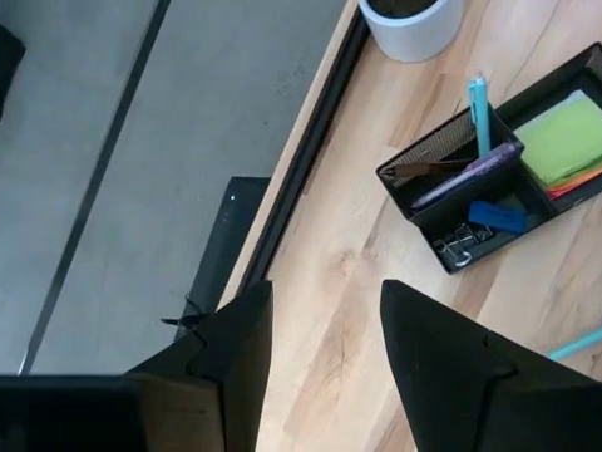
To centre the blue eraser at (x=501, y=216) in the shot, which way should the camera pan, right or left? Format: JSON Answer: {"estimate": "right"}
With 12 o'clock as straight ahead, which is closer to the direction of the teal pen at (x=478, y=113) for a viewer at the camera looking where it looks: 9 o'clock or 3 o'clock? Format: JSON Answer: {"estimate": "3 o'clock"}
Scanning this photo from top to bottom, which of the teal pen at (x=478, y=113) or the blue eraser at (x=501, y=216) do you reach last? Format: JSON Answer: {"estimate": "the blue eraser"}
Cropping in from just one edge, from which edge, top or bottom, would the teal pen at (x=478, y=113) survive longer than the blue eraser at (x=501, y=216)? Format: JSON Answer: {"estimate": "bottom"}
